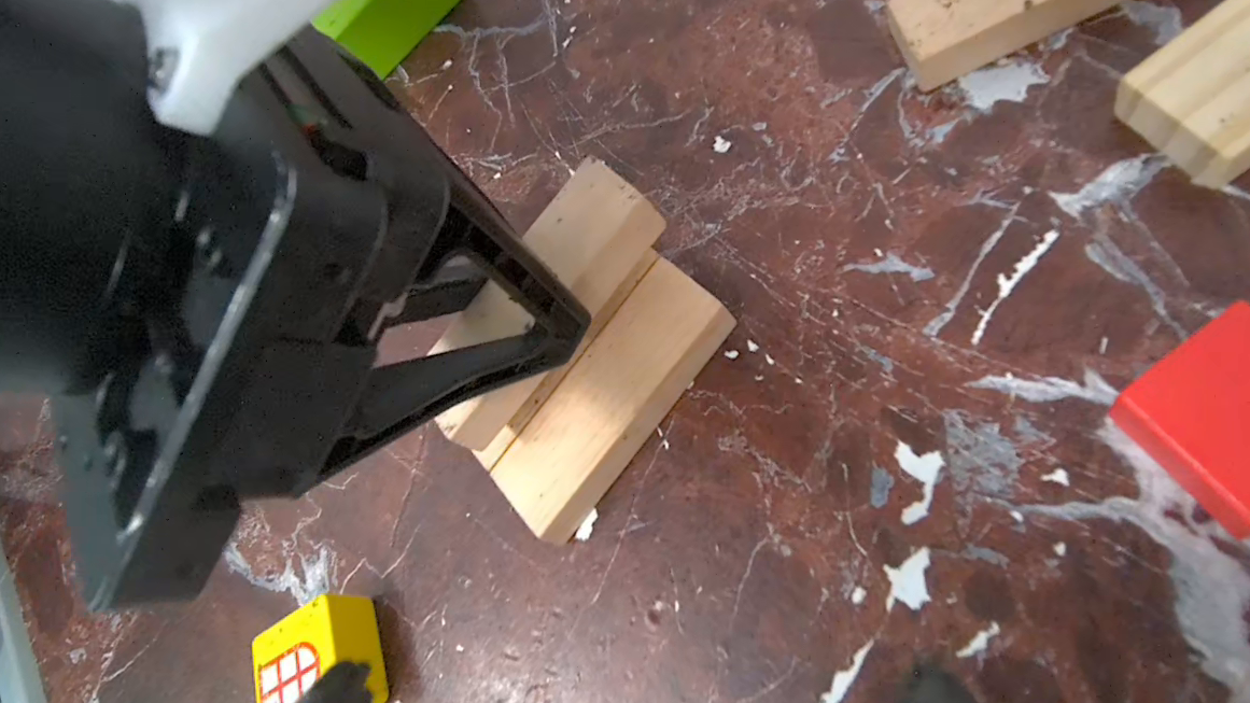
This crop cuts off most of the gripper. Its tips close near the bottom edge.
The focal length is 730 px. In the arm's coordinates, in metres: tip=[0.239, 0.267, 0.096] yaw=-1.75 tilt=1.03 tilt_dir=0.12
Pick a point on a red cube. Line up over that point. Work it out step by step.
Red cube: at (1245, 413)
Where the gripper would land: (789, 697)
Gap right in the picture ≈ 0.096 m
Gap up in the picture ≈ 0.044 m
Picture right, in the arm's axes = (cos(yaw), sin(yaw)) = (cos(-1.75), sin(-1.75)) = (-0.178, -0.984)
Picture up, in the arm's axes = (-sin(yaw), cos(yaw)) = (0.984, -0.178)
Move = gap right · picture right + gap up · picture up = 0.096 · (-0.178, -0.984) + 0.044 · (0.984, -0.178) = (0.026, -0.102) m
Goal = tip + move = (0.239, 0.267) + (0.026, -0.102) = (0.265, 0.165) m
Distance to move = √(0.026² + (-0.102)²) = 0.105 m
Already lined up (within 0.02 m)? 0.105 ≥ 0.02, so no
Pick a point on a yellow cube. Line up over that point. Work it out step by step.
Yellow cube: at (325, 633)
Where the gripper would land: (789, 697)
Gap right in the picture ≈ -0.123 m
Gap up in the picture ≈ 0.016 m
Picture right, in the arm's axes = (cos(yaw), sin(yaw)) = (cos(-1.75), sin(-1.75)) = (-0.178, -0.984)
Picture up, in the arm's axes = (-sin(yaw), cos(yaw)) = (0.984, -0.178)
Move = gap right · picture right + gap up · picture up = -0.123 · (-0.178, -0.984) + 0.016 · (0.984, -0.178) = (0.038, 0.118) m
Goal = tip + move = (0.239, 0.267) + (0.038, 0.118) = (0.277, 0.385) m
Distance to move = √(0.038² + 0.118²) = 0.124 m
Already lined up (within 0.02 m)? 0.124 ≥ 0.02, so no
